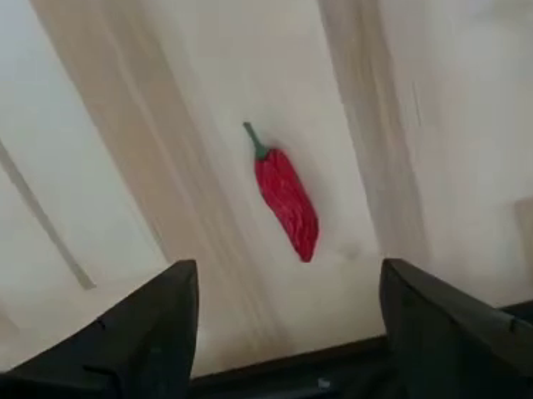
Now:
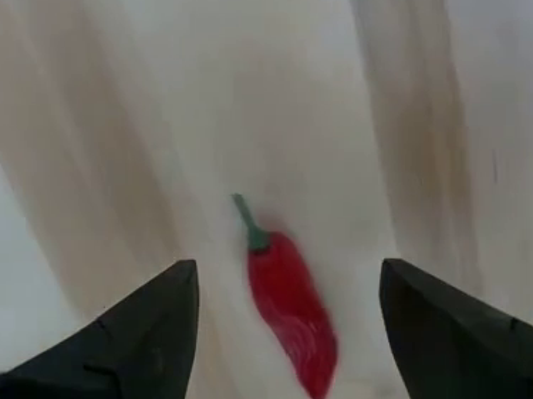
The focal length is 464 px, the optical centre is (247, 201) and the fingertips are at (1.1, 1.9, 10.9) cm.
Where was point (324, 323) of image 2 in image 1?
[308, 209]
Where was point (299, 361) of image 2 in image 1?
[292, 235]
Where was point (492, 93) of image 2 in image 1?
[410, 41]
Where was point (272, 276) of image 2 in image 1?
[272, 177]
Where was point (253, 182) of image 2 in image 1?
[255, 107]
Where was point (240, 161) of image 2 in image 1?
[247, 94]
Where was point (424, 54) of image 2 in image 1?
[362, 12]
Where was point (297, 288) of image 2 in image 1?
[289, 185]
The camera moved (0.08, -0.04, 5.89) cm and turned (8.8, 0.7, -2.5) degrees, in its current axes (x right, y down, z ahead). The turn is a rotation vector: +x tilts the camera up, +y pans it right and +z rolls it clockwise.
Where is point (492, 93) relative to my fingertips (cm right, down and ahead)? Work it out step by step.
Match in image 1: (410, 41)
Lens distortion: small
Without the rotation = (410, 41) rotated by (-8.8, -0.7, 2.5) degrees = (403, 124)
Parallax in x = 403 − 492 = -89 px
Pixels from centre = 403 − 247 = 156 px
Depth = (focal length × move right − pixels from centre × move ahead) / parallax = (464 × 0.08 − 156 × 5.89) / (-89) = (37.12 − 918.84) / (-89) = -881.72 / (-89) = 9.9 cm
Right of the camera = (x − centre x) × depth / focal length = (492 − 247) × 9.9 / 464 = 5.2 cm
Down from the camera = (y − centre y) × depth / focal length = (93 − 201) × 9.9 / 464 = -2.3 cm
From the fingertips = (right, down, depth) − fingertips = (5.2, -2.3, 9.9) − (1.1, 1.9, 10.9) = (4.1, -4.2, -1.0) cm
Between the fingers? no
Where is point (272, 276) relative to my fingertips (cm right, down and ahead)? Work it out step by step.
Match in image 1: (272, 177)
Lens distortion: small
Without the rotation = (272, 177) rotated by (-8.8, -0.7, 2.5) degrees = (266, 249)
Parallax in y = 249 − 276 = -27 px
Pixels from centre = 249 − 201 = 48 px
Depth = (focal length × move down − pixels from centre × move ahead) / parallax = (464 × (-0.04) − 48 × 5.89) / (-27) = (-18.56 − 282.72) / (-27) = -301.28 / (-27) = 11.2 cm
Right of the camera = (x − centre x) × depth / focal length = (272 − 247) × 11.2 / 464 = 0.6 cm
Down from the camera = (y − centre y) × depth / focal length = (276 − 201) × 11.2 / 464 = 1.8 cm
From the fingertips = (right, down, depth) − fingertips = (0.6, 1.8, 11.2) − (1.1, 1.9, 10.9) = (-0.5, -0.1, 0.3) cm
Between the fingers? yes
